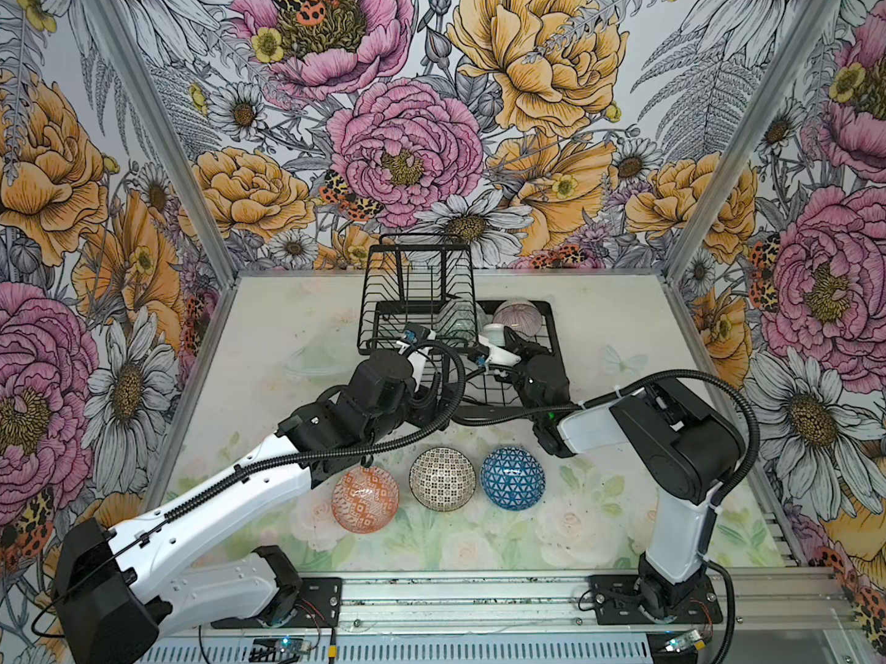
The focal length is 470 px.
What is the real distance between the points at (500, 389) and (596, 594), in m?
0.40
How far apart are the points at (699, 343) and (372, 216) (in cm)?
86.7
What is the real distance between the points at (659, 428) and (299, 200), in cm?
90.9
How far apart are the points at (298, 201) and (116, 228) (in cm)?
38.7
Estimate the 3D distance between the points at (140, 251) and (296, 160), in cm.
36.4
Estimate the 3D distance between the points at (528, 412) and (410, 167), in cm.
59.4
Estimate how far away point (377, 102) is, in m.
0.93
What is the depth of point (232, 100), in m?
0.93
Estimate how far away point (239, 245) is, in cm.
120.5
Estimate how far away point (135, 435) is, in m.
0.89
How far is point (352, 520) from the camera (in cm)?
82.3
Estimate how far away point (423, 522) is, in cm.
83.7
